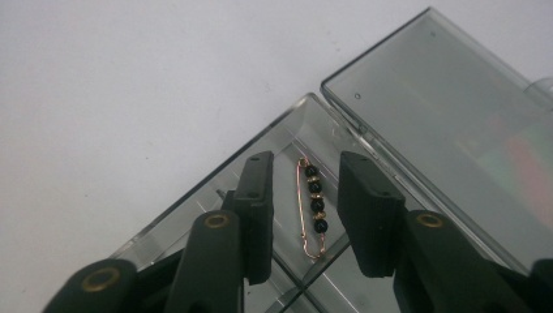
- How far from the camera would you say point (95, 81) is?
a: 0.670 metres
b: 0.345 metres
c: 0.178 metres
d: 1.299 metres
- c: 0.178 metres
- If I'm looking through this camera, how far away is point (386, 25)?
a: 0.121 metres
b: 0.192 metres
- b: 0.192 metres
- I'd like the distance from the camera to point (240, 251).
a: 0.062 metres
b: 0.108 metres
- a: 0.062 metres
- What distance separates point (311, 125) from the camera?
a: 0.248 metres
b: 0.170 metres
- b: 0.170 metres
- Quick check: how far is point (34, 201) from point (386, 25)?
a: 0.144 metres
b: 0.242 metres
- b: 0.242 metres
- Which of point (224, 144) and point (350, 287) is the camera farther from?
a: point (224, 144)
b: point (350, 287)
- a: point (224, 144)
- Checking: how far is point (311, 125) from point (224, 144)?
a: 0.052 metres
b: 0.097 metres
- a: 0.052 metres
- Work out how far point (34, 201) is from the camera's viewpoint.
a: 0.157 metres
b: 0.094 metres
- a: 0.157 metres
